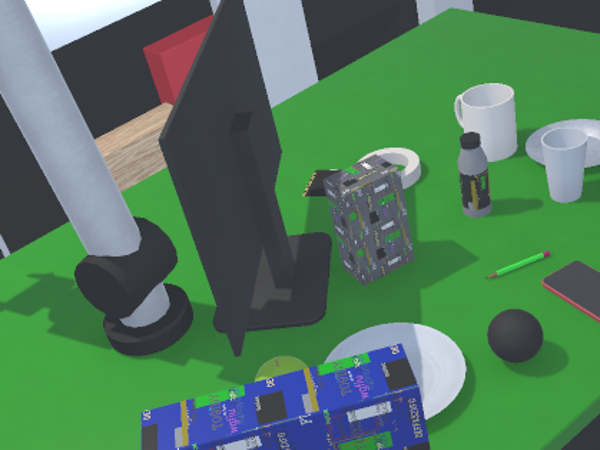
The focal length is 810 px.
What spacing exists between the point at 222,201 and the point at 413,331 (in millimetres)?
309

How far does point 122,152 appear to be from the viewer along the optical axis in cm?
249.5

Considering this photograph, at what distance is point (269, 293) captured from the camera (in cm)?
122.7

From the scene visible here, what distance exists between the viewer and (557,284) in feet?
3.65

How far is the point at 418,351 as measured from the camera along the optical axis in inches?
41.98

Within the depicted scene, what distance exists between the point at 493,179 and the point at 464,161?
0.478 ft

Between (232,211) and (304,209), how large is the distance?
14.61 inches

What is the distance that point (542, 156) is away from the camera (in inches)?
54.00

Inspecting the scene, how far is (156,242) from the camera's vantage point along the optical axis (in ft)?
3.80

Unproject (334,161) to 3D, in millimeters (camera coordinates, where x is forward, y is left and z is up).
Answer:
(1530, -64, 118)

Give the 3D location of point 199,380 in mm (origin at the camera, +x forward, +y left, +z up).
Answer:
(1116, 139, -215)

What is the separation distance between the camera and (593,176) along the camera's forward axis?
4.310ft

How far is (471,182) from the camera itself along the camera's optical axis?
4.117ft
